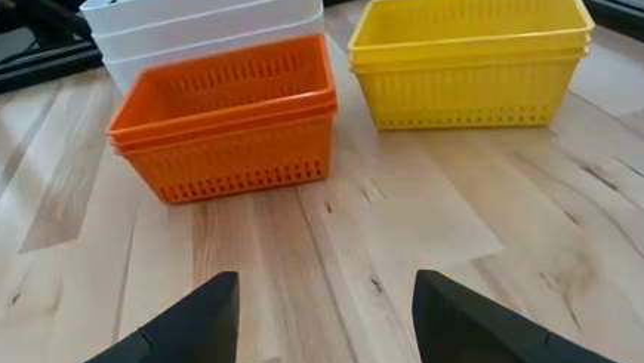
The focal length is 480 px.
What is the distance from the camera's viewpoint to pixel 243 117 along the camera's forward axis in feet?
0.998

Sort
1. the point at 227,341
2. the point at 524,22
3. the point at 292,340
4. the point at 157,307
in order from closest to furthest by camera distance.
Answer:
the point at 227,341, the point at 292,340, the point at 157,307, the point at 524,22

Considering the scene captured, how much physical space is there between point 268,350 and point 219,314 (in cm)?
16.6

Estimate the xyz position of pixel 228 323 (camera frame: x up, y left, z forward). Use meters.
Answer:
(-0.027, 0.018, 0.088)

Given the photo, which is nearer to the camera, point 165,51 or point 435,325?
point 435,325

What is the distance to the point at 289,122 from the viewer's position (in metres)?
0.308

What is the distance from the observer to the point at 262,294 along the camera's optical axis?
10.49 inches

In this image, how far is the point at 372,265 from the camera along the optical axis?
274 mm

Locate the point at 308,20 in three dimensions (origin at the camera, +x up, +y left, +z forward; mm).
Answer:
(129, 12, 393)

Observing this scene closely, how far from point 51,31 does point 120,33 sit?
424 mm

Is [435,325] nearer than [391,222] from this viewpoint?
Yes

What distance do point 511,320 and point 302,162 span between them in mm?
261

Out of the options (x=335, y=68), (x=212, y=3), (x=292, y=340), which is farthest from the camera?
(x=335, y=68)

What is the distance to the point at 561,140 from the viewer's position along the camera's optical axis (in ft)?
1.136

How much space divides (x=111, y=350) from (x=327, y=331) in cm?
18.6

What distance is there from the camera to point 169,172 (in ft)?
1.080

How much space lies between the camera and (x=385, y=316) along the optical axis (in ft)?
0.801

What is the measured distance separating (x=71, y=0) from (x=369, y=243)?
1.041 m

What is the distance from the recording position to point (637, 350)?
0.213 meters

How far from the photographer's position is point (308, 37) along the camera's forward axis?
391mm

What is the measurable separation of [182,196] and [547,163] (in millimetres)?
250

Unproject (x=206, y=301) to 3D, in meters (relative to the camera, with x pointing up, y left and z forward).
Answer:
(-0.022, 0.021, 0.085)

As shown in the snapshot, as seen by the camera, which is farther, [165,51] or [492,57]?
[165,51]
